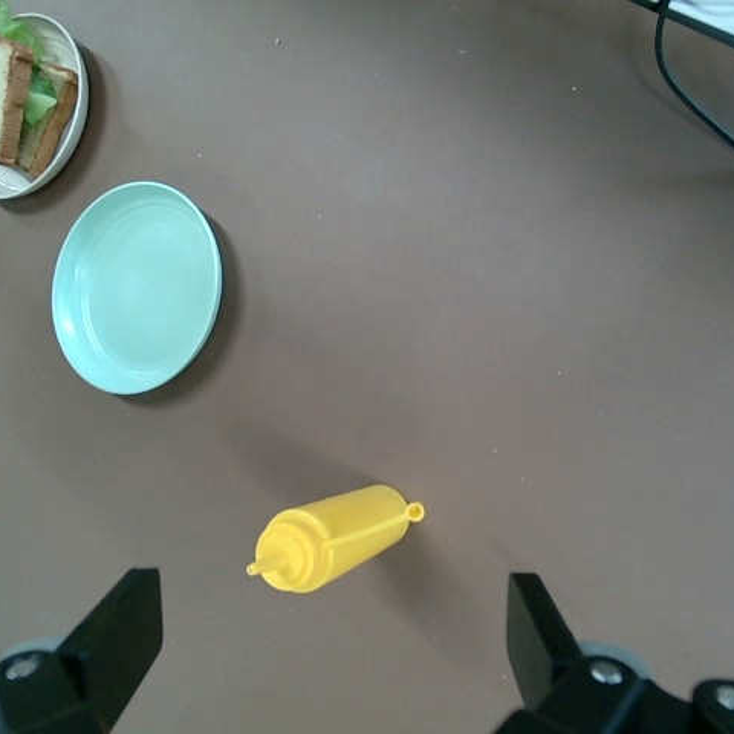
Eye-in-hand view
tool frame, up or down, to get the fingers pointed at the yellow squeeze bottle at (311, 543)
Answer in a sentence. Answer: Move the gripper down.
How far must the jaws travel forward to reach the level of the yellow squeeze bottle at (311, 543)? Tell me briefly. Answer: Close to 15.7 centimeters.
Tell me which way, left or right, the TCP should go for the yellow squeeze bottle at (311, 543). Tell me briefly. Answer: Left, judging by the image.
